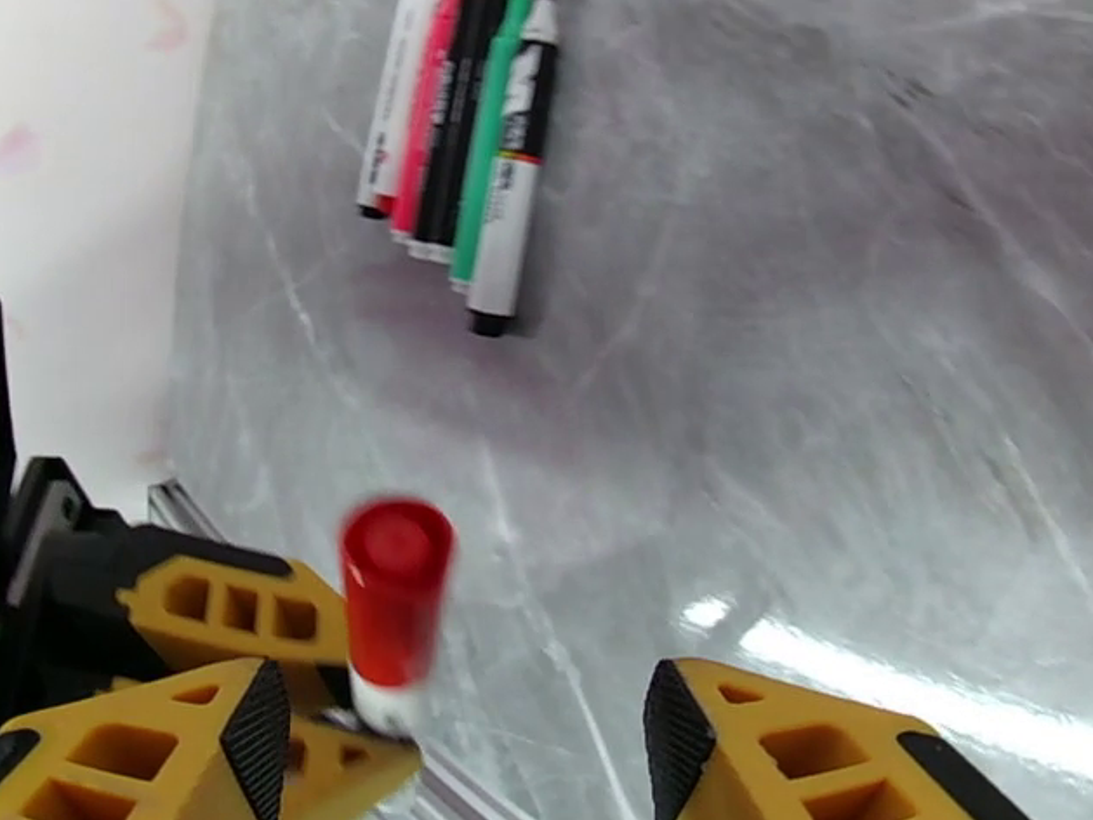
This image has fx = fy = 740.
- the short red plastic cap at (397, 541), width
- 0.014 metres
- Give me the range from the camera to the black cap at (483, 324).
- 0.266 metres
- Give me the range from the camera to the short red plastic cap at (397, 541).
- 0.099 metres
